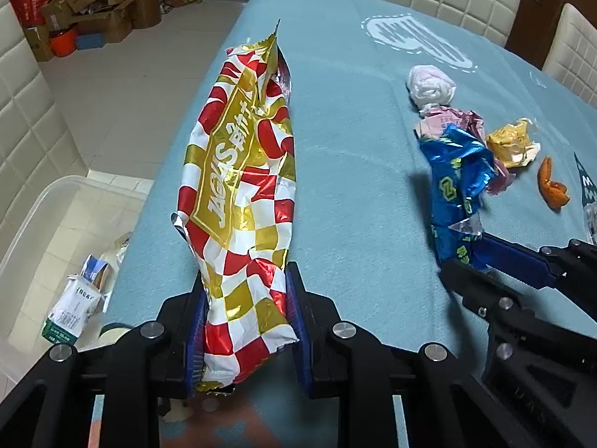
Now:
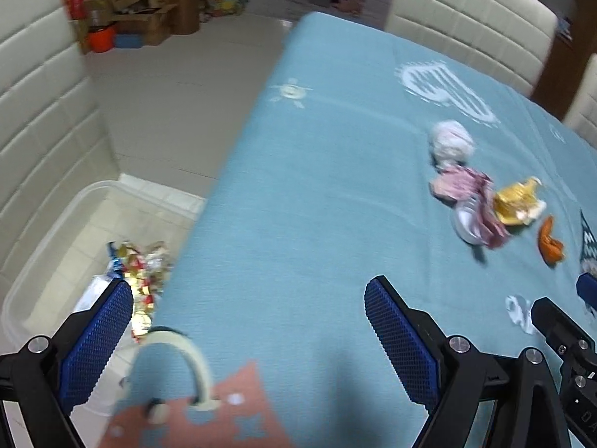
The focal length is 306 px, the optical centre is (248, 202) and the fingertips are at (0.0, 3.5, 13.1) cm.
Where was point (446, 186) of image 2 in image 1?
[432, 130]
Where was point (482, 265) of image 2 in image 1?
[484, 213]
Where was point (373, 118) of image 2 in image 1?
[340, 68]
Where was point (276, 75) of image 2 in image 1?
[228, 38]
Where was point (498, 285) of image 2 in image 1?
[505, 233]
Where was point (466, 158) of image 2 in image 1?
[448, 99]
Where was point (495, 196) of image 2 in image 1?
[487, 137]
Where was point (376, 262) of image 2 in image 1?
[360, 219]
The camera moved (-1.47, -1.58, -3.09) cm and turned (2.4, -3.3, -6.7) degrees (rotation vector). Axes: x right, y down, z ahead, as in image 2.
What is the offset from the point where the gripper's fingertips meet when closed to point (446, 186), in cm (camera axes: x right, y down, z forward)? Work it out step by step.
Match in image 1: (432, 130)
Lens distortion: too large to triangulate
Depth by eye ≈ 21.7 cm
Right of the camera ≈ 16.7 cm
Down from the camera ≈ -1.3 cm
From the fingertips = (right, down, depth) - fingertips = (16.7, -1.3, 21.7) - (0.0, 3.5, 13.1) = (16.7, -4.8, 8.6) cm
Between the fingers? no
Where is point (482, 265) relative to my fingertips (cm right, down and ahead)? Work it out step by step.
Match in image 1: (484, 213)
Lens distortion: too large to triangulate
Depth by eye ≈ 18.9 cm
Right of the camera ≈ 19.0 cm
Down from the camera ≈ 5.1 cm
From the fingertips = (right, down, depth) - fingertips = (19.0, 5.1, 18.9) - (0.0, 3.5, 13.1) = (19.0, 1.6, 5.8) cm
Between the fingers? no
